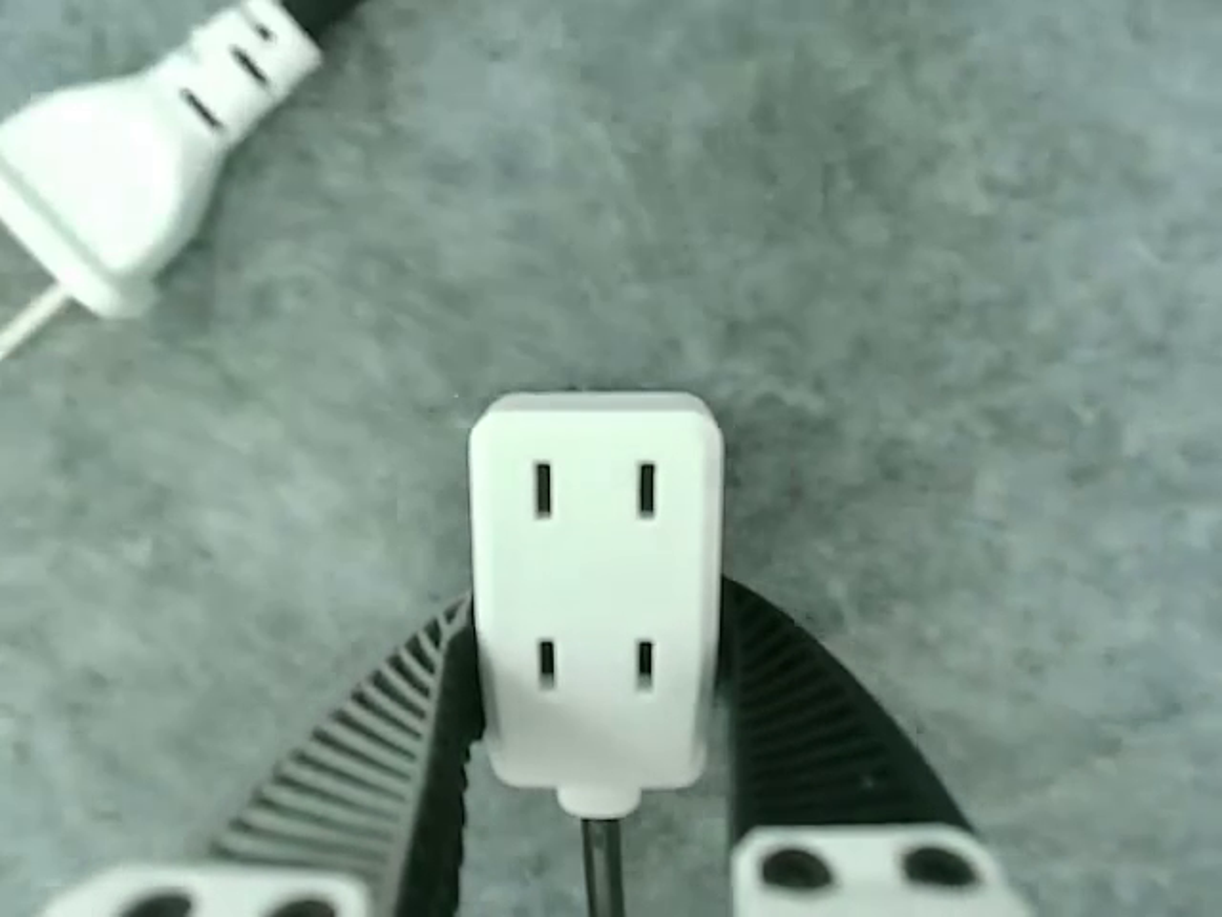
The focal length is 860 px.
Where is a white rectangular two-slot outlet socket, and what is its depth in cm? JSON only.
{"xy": [596, 488], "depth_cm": 9.7}
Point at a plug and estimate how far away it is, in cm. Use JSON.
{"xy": [111, 163], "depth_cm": 9.5}
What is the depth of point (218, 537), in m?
0.119
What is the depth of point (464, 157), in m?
0.110
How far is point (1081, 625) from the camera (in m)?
0.135
